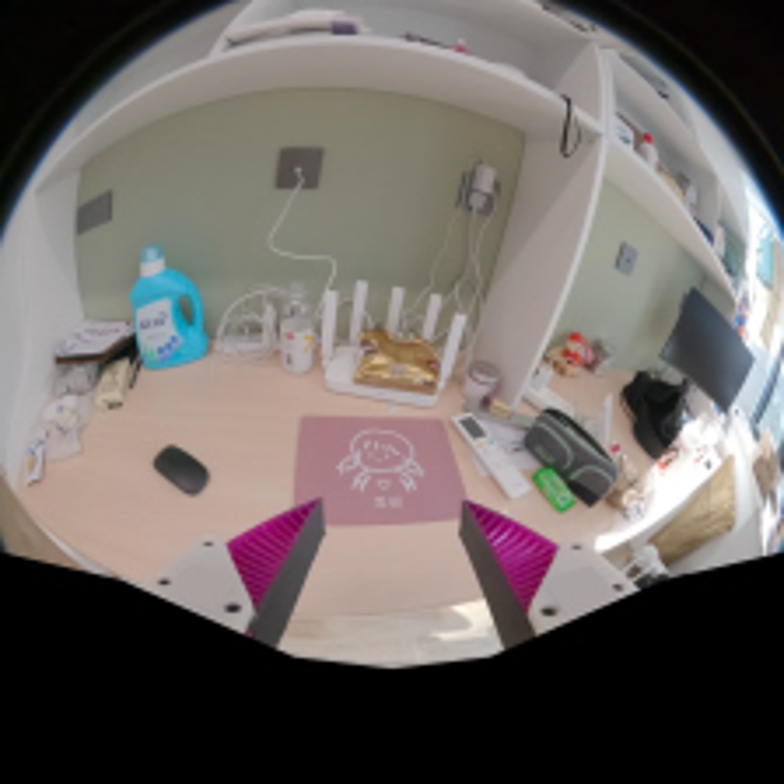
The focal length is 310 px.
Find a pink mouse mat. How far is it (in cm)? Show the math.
Position in the image: (376, 463)
Opposite edges: (295, 470), (456, 470)
Size in pixels = 456 - 295 = 161 px
Actual size ~ 25.7 cm
Distance = focal length * actual size / size in pixels = 310 * 25.7 / 161 = 49.5 cm
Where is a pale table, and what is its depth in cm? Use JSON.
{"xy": [239, 470], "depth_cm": 41.6}
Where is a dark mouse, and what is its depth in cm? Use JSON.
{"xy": [180, 467], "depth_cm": 36.6}
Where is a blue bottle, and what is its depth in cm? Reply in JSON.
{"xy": [162, 309], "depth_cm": 47.7}
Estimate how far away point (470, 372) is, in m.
0.615
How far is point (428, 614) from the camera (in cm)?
87.3
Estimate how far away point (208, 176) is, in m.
0.421
